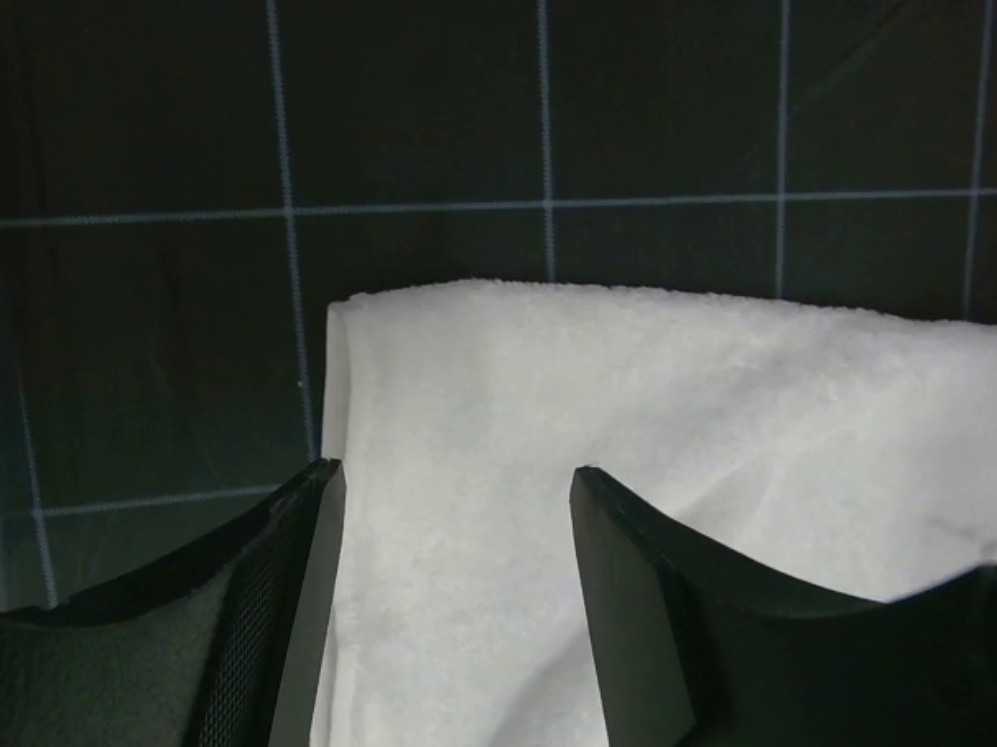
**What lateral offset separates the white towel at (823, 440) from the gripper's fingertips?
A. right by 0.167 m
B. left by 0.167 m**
A. right by 0.167 m

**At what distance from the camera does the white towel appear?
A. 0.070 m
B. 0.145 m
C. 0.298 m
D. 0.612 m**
C. 0.298 m

